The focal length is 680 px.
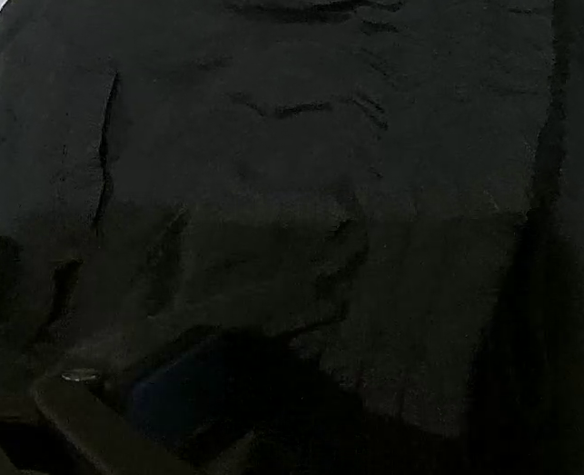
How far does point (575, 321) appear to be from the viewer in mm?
127

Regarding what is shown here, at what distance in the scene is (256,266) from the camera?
0.172m

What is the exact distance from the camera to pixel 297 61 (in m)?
0.195

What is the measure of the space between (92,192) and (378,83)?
100 millimetres

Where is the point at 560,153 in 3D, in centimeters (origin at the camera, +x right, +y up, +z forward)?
(6.0, 1.9, 14.2)

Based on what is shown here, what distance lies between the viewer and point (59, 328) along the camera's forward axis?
20.2 cm

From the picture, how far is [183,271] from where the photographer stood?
18.6cm

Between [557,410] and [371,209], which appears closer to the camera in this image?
[557,410]

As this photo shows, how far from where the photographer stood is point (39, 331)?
20.3 cm

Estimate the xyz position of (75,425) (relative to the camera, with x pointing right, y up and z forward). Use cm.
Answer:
(-3.0, -2.5, 8.4)

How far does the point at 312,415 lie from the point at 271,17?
0.124 metres

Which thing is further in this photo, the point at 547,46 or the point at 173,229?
the point at 173,229

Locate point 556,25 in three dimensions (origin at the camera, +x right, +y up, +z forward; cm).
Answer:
(6.5, 5.3, 15.4)

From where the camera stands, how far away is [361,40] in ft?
0.610

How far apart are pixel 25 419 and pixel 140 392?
2.1cm

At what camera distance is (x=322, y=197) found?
0.560ft

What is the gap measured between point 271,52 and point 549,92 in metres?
0.089

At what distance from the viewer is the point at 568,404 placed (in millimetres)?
123

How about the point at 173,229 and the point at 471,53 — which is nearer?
the point at 471,53

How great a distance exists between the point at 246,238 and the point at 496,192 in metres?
0.067

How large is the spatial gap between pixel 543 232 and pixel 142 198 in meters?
0.120

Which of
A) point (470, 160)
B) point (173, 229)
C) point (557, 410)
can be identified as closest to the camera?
point (557, 410)

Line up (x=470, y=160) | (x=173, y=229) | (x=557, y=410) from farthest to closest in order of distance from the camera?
(x=173, y=229) → (x=470, y=160) → (x=557, y=410)
